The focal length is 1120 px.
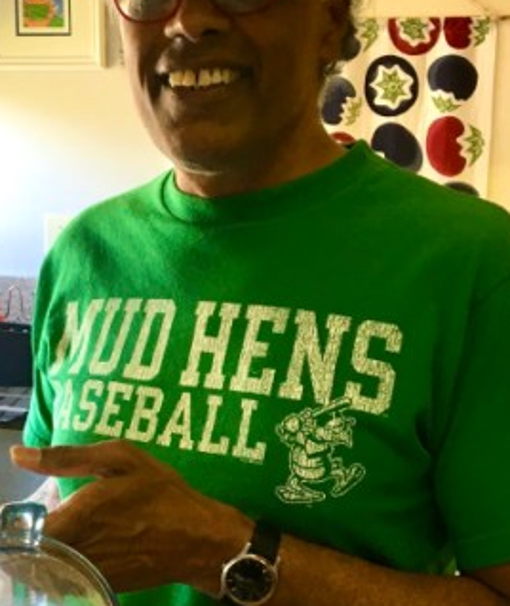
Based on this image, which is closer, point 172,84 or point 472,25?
point 172,84

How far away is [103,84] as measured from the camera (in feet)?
8.15

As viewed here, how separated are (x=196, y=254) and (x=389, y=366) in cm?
21

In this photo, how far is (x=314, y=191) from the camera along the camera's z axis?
3.06ft

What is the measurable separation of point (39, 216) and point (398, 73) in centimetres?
86

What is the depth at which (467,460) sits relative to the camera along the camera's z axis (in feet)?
2.66

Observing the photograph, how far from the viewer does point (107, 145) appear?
2.51 meters

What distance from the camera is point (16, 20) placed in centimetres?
245

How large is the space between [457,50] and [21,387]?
1153 millimetres

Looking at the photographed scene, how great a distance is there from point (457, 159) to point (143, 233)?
5.06ft

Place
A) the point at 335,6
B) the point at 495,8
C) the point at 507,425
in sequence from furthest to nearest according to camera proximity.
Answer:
the point at 495,8 > the point at 335,6 > the point at 507,425

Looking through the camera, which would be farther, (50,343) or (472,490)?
(50,343)

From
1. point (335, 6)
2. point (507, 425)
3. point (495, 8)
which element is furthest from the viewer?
point (495, 8)

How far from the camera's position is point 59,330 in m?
1.05

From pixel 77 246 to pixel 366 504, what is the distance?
1.27ft

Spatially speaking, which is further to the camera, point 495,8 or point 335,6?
point 495,8

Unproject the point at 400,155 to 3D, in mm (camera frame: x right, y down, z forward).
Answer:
(314, -318, 2473)

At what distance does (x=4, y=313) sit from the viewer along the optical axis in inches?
98.8

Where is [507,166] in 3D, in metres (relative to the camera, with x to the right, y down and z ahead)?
(0.53, -0.29, 2.44)

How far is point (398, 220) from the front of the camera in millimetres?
896

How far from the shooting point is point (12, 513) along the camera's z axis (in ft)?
2.51

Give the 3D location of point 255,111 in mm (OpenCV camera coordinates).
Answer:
(0, -156, 928)

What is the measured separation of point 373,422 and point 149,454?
0.17m
